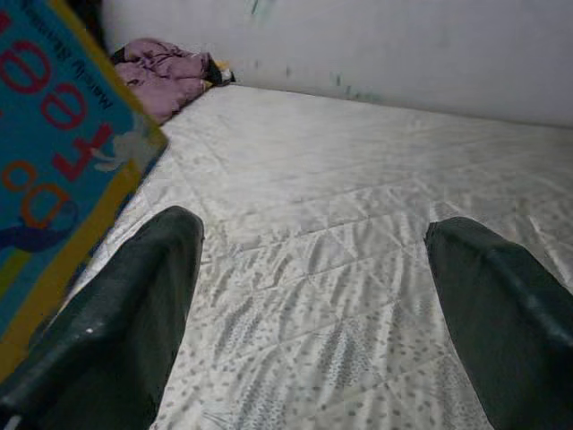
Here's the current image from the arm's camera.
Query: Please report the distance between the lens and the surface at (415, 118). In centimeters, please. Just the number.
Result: 114.8
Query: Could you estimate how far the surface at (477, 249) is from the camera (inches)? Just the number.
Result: 3.1
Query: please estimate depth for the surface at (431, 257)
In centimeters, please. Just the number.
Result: 10.3
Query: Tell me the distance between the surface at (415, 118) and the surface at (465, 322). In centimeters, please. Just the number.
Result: 116.9
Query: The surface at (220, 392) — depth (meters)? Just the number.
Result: 0.429
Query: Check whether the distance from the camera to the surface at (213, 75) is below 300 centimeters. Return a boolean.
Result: True
